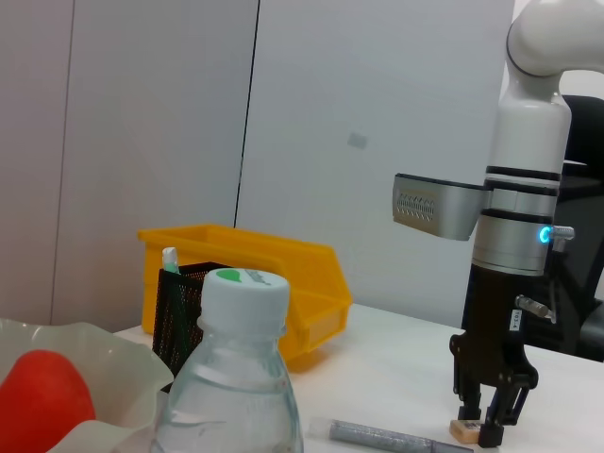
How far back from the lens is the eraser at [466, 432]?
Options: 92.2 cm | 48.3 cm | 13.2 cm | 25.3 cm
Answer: 48.3 cm
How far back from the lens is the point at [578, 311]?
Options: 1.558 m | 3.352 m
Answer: 1.558 m
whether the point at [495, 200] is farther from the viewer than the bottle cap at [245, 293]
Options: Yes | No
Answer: Yes
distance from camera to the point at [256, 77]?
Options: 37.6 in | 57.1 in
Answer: 37.6 in
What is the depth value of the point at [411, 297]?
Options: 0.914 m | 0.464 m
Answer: 0.914 m
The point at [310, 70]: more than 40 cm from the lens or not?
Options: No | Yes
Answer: Yes
